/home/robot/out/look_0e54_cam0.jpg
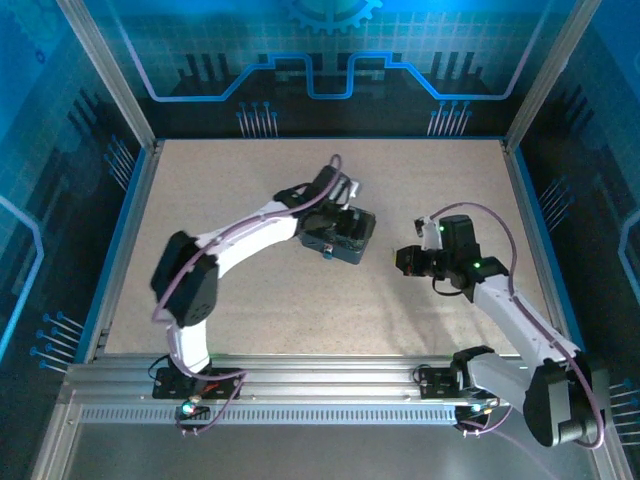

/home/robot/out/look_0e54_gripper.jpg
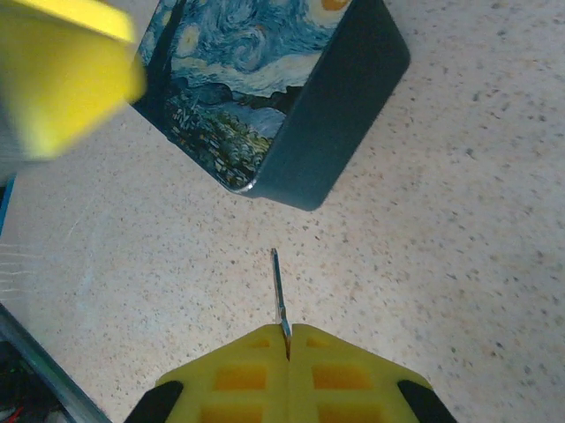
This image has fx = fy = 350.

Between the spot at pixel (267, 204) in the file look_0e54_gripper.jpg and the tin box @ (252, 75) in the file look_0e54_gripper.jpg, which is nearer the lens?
the tin box @ (252, 75) in the file look_0e54_gripper.jpg
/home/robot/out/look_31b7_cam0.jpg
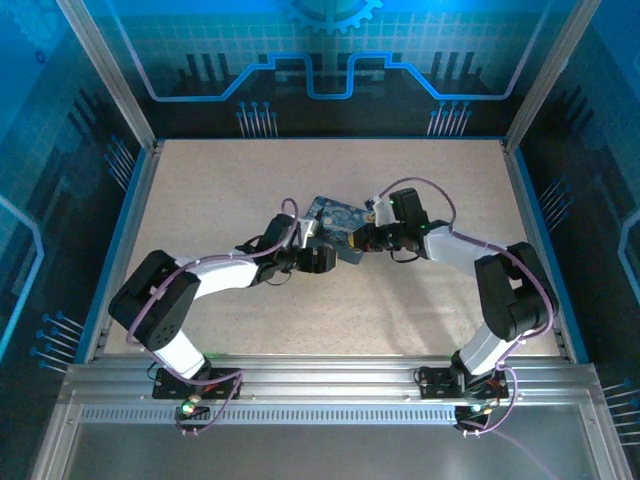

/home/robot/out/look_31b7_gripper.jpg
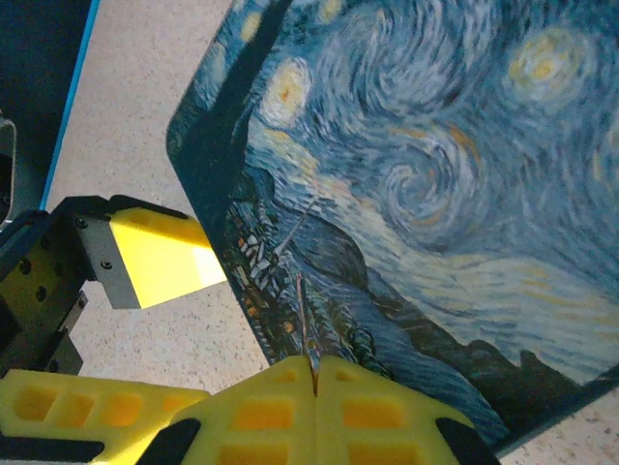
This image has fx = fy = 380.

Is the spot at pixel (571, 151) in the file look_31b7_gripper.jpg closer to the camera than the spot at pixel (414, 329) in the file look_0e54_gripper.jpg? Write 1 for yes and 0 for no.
1
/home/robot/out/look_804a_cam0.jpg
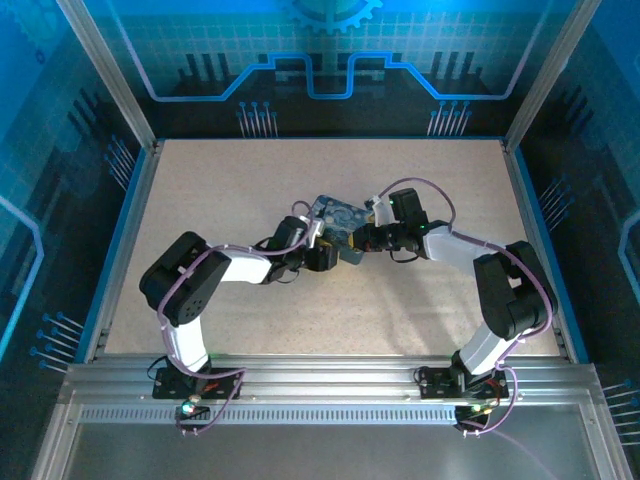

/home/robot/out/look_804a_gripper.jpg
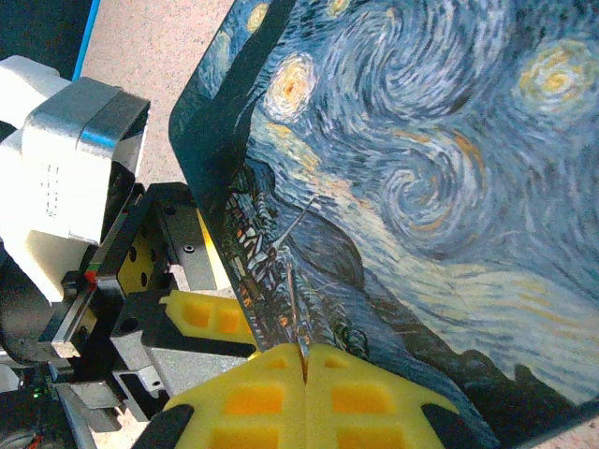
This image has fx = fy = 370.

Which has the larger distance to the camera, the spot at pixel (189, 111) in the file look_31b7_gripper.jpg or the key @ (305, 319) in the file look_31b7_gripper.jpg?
the spot at pixel (189, 111) in the file look_31b7_gripper.jpg
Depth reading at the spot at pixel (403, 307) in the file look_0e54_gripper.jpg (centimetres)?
19.5 cm
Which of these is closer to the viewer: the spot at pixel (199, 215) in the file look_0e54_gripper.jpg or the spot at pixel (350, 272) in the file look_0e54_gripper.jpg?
the spot at pixel (350, 272) in the file look_0e54_gripper.jpg
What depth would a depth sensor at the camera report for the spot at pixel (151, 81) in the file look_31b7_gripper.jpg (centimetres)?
37.6 cm
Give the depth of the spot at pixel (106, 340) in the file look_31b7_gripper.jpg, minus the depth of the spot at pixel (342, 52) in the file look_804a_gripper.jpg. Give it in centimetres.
25.9 cm
